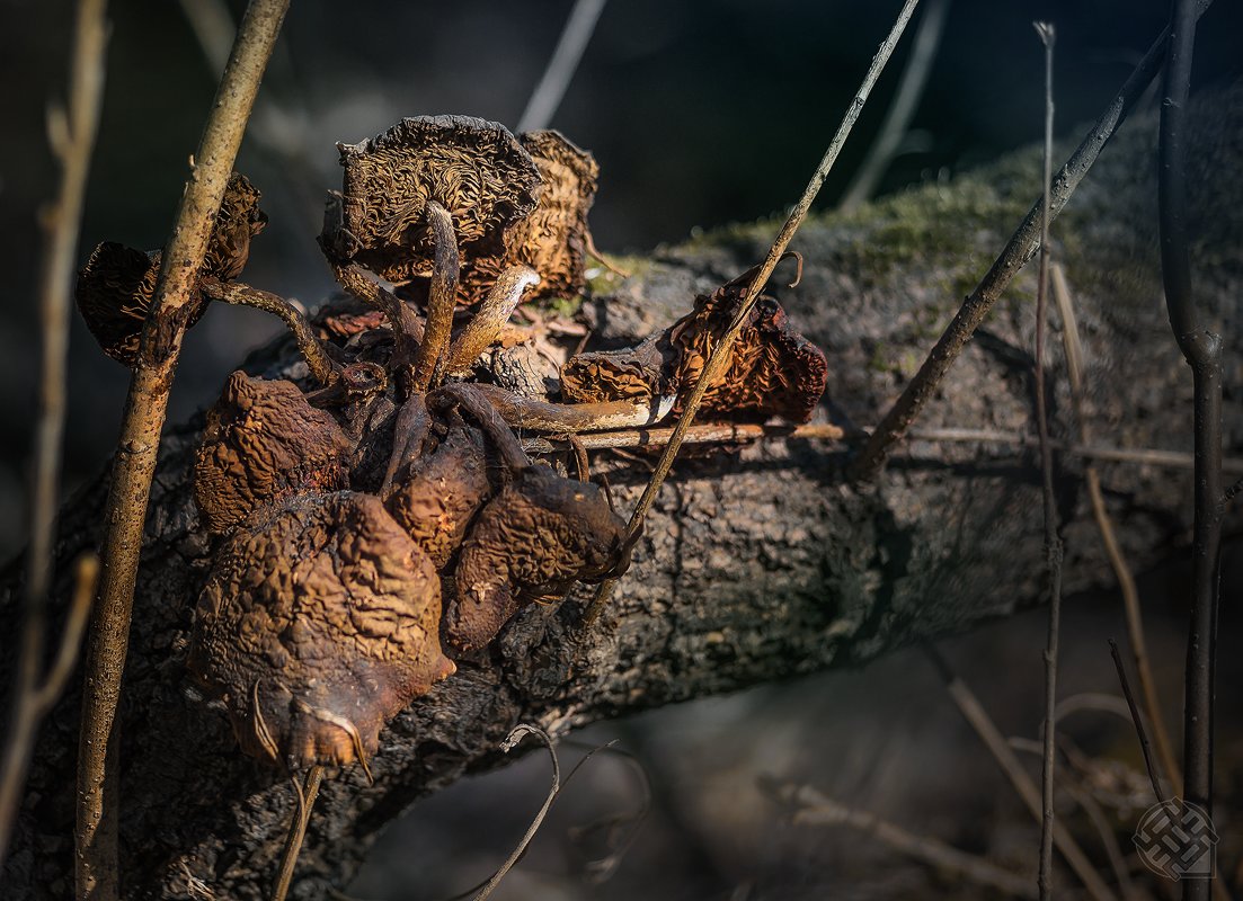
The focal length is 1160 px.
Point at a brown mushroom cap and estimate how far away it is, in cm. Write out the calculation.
Position in the image: (317, 627)
Opposite edges: (280, 759), (357, 493)
Apparent size = √((357 − 280)² + (759 − 493)²) = 277 px
Physical size ≈ 3.8 cm
Distance = focal length × physical size / apparent size = 1160 × 3.8 / 277 = 15.9 cm
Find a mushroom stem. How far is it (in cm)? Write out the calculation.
Position in the image: (575, 412)
Opposite edges: (487, 400), (666, 416)
Apparent size = √((666 − 487)² + (416 − 400)²) = 180 px
Physical size ≈ 3.0 cm
Distance = focal length × physical size / apparent size = 1160 × 3.0 / 180 = 19.3 cm
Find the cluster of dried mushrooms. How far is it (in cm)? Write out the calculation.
Position in the image: (419, 428)
Opposite edges: (227, 701), (593, 160)
Apparent size = √((593 − 227)² + (701 − 160)²) = 653 px
Physical size ≈ 10.0 cm
Distance = focal length × physical size / apparent size = 1160 × 10.0 / 653 = 17.8 cm
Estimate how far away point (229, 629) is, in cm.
15.9
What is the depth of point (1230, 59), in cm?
28.8
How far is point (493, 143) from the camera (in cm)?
18.8
